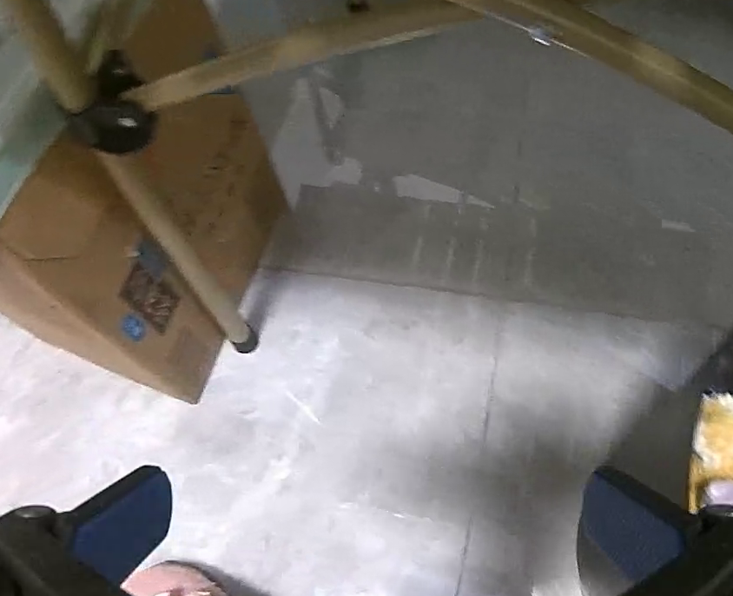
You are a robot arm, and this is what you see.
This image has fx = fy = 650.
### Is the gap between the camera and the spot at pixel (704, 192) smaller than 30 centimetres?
no

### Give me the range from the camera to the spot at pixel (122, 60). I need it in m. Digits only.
0.289

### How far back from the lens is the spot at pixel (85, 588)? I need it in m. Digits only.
0.071

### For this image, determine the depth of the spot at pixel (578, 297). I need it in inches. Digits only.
21.3

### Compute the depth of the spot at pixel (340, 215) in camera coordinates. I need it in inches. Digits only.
23.8

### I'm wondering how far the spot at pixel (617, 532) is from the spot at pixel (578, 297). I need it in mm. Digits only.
448

